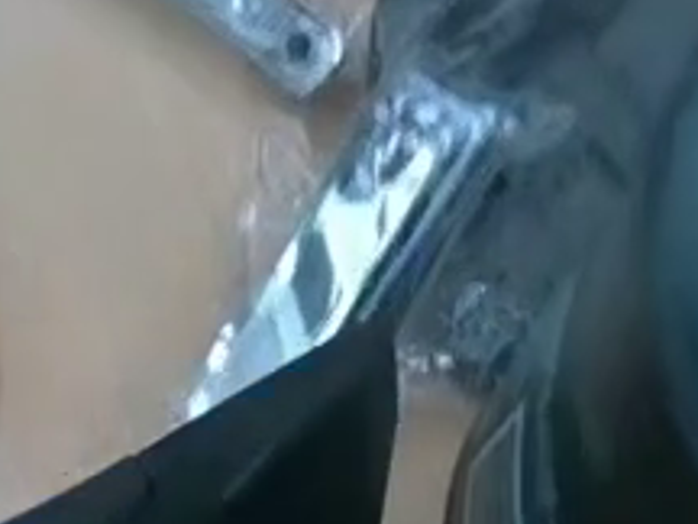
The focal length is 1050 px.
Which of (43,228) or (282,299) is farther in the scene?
(43,228)

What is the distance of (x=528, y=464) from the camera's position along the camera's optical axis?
0.092 meters

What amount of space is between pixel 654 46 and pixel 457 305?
50mm

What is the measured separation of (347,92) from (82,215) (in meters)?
0.043

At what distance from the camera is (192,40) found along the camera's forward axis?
6.97 inches

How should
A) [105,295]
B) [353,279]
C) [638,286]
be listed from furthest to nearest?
[105,295] → [353,279] → [638,286]

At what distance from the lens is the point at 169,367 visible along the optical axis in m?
0.156

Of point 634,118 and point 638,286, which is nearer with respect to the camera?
point 638,286

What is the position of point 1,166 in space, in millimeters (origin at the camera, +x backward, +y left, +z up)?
(-171, 50, 15)

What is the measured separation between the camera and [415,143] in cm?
14.3

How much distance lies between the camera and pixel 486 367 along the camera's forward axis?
0.478ft

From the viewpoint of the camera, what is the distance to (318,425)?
0.084 meters

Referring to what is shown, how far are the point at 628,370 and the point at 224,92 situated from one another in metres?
0.115

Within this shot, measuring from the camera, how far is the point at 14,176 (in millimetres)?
170

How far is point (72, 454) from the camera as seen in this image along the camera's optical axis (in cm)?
15.3

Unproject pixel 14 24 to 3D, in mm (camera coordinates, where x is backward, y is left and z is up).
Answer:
(-181, 52, 38)

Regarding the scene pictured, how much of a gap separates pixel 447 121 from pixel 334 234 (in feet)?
0.071

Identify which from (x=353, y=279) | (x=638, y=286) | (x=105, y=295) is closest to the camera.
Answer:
(x=638, y=286)

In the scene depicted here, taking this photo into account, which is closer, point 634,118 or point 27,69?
point 634,118

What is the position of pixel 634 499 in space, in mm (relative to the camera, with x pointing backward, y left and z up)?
(-71, -20, -17)

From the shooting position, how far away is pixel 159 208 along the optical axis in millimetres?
166

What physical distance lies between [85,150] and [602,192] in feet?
0.260

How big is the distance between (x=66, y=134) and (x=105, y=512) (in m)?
0.111
